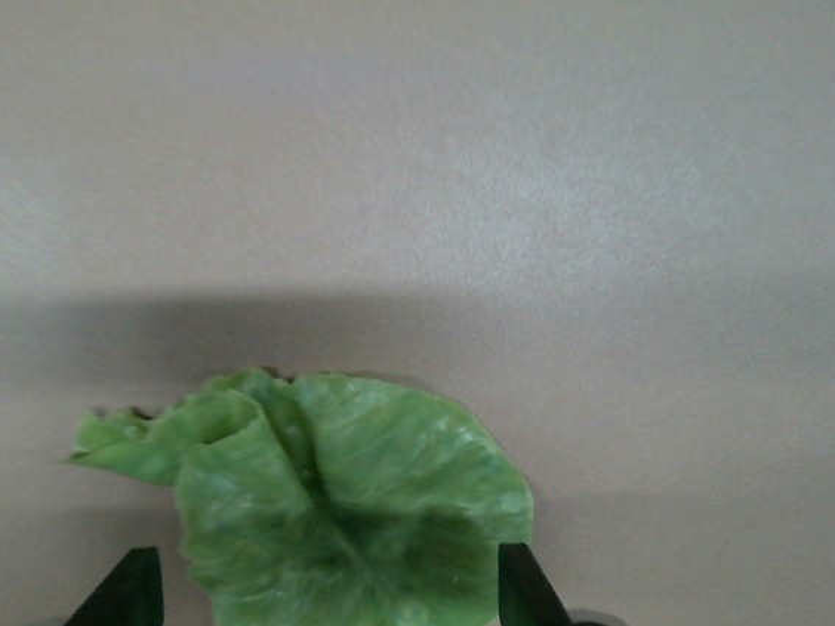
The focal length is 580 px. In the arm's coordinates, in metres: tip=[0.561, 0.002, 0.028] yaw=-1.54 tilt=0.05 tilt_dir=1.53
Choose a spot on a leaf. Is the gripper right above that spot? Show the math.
Leaf: pixel (336, 549)
Spot straight below the gripper: (339, 517)
Gap right in the picture ≈ -0.001 m
Gap up in the picture ≈ -0.012 m
Picture right, in the arm's axes = (cos(yaw), sin(yaw)) = (cos(-1.54), sin(-1.54)) = (0.031, -1.000)
Picture up, in the arm's axes = (-sin(yaw), cos(yaw)) = (1.000, 0.031)
Move = gap right * picture right + gap up * picture up = -0.001 * (0.031, -1.000) + (-0.012) * (1.000, 0.031) = (-0.012, 0.001) m
Target = tip + move = (0.561, 0.002) + (-0.012, 0.001) = (0.549, 0.003) m
Length of the move = sqrt((-0.012)^2 + 0.001^2) = 0.012 m
Lined up (within 0.02 m)? 0.012 < 0.02, so yes
